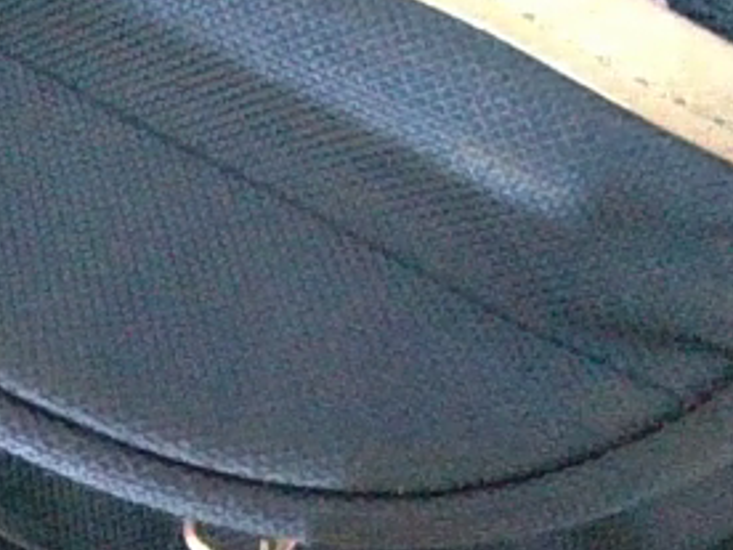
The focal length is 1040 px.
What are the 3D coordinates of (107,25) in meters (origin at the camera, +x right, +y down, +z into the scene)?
(-0.025, -0.024, 0.100)

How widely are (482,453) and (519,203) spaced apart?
23mm

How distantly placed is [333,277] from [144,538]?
42mm

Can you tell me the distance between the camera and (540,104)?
0.095 meters

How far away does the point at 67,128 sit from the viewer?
0.324ft

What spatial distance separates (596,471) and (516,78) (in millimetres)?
35

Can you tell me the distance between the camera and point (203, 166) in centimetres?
9.9

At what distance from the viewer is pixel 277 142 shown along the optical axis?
0.098m

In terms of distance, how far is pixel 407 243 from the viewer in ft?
0.324

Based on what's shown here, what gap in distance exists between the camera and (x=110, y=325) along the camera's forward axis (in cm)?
9.4

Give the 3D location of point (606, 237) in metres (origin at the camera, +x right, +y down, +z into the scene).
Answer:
(0.021, -0.003, 0.096)

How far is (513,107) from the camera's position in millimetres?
95

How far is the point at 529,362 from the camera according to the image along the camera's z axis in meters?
0.097

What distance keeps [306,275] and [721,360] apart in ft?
0.125

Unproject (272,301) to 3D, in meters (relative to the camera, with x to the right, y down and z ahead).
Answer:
(-0.009, 0.003, 0.097)

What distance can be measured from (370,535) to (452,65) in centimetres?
4.2

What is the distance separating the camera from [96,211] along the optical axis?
0.319 ft
